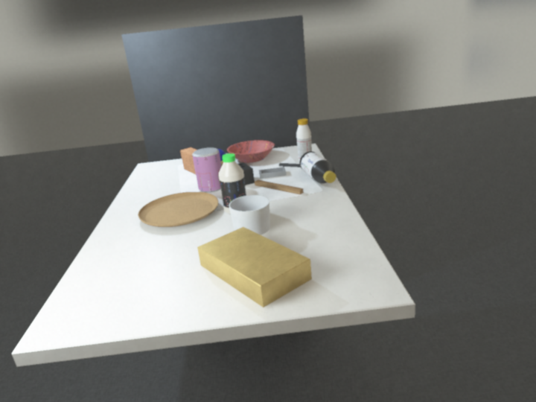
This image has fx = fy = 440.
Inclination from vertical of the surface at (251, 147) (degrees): 43°
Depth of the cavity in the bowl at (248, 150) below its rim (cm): 3.6 centimeters
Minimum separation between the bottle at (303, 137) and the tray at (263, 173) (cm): 8.2 centimeters
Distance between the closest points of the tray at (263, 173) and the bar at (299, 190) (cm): 4.0 centimeters
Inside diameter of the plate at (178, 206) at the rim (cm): 19.8 centimeters
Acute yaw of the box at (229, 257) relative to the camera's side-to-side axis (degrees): 50°
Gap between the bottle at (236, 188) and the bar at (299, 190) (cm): 11.4 centimeters
